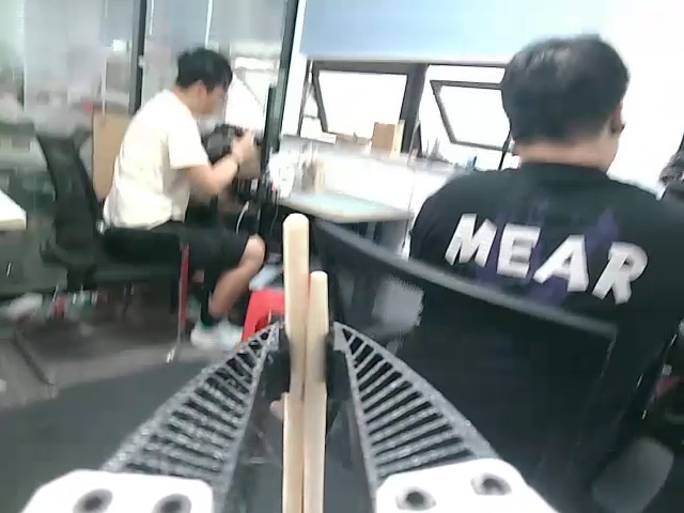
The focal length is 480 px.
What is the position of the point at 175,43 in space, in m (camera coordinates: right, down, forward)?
(-0.895, -1.153, 2.728)

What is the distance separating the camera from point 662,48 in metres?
1.84

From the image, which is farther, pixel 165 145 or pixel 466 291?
pixel 165 145

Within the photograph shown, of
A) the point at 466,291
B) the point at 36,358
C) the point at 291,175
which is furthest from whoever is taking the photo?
the point at 291,175

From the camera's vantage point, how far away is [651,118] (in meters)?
1.86

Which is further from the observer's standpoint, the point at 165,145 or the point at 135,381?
the point at 165,145

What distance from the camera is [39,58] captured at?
7.665 feet

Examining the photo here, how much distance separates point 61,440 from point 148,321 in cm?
153.8

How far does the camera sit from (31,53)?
7.597 feet

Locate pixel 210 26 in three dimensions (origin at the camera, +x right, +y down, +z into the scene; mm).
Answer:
(-746, -1323, 2892)

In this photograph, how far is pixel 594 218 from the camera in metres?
0.58

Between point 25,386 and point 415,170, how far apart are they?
170.2 cm

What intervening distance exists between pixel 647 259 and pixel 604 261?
0.04 meters

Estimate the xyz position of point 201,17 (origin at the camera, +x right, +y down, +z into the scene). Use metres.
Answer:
(-0.775, -1.335, 2.811)

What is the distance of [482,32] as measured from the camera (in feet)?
7.61

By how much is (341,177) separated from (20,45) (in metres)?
1.63

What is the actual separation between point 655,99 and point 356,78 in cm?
120.1

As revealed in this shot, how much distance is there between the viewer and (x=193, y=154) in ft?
5.35

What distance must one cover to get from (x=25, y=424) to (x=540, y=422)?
55.6cm

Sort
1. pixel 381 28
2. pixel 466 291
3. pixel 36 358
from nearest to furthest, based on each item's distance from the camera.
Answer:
pixel 466 291 < pixel 36 358 < pixel 381 28

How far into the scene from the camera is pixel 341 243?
68.7cm

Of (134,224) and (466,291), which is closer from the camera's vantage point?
(466,291)

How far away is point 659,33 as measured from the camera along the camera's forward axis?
184.2 cm
